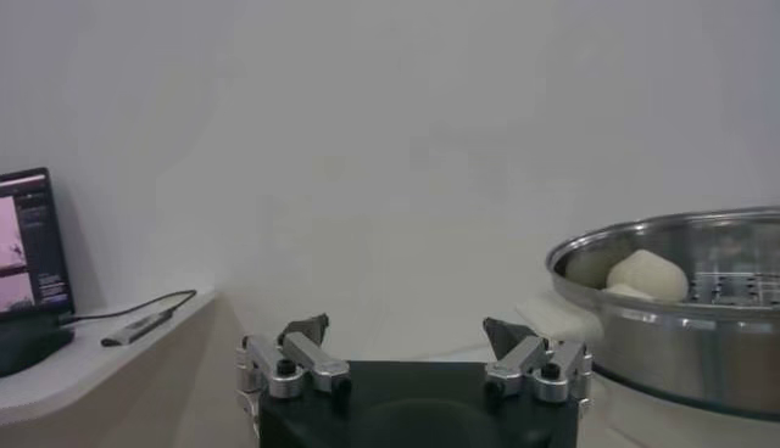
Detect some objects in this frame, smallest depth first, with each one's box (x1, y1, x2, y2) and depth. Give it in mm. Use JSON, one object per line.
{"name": "stainless steel steamer pot", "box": [546, 208, 780, 420], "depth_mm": 248}
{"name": "white steamed bun", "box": [607, 250, 689, 302], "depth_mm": 433}
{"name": "black laptop", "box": [0, 168, 74, 376], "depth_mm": 656}

